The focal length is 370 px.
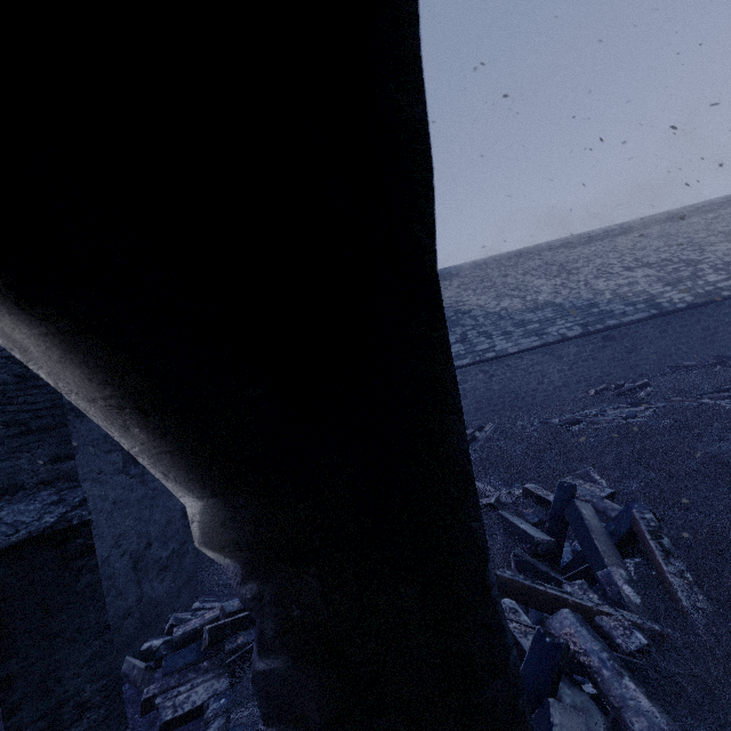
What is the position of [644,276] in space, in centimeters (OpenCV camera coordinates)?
(1372, -435, 1795)

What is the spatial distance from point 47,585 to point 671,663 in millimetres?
4152

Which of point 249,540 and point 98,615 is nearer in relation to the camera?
point 249,540

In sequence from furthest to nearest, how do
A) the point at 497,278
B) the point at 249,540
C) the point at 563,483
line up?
1. the point at 497,278
2. the point at 563,483
3. the point at 249,540

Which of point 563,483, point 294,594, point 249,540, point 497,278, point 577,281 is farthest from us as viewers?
point 497,278

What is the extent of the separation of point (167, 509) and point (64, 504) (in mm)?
3360

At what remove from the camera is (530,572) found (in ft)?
12.6

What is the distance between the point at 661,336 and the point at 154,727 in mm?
19870

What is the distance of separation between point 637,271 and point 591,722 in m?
21.7

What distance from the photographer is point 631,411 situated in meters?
10.5

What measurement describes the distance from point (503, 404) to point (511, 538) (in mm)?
11871

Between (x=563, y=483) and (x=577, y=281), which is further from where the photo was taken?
(x=577, y=281)

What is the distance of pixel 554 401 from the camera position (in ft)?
48.5

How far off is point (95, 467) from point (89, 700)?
273cm

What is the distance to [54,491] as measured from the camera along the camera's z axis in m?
2.84

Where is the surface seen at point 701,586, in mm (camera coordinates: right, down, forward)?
(2587, 1700, 2811)

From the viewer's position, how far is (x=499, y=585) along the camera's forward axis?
10.8 ft

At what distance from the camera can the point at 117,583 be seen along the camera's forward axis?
14.7 ft

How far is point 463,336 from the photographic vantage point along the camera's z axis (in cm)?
1723

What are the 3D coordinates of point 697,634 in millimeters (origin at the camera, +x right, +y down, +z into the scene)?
(2220, 1800, 2445)

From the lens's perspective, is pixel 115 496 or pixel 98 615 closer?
pixel 98 615

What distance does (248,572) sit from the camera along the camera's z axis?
127cm

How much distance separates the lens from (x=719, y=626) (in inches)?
94.3
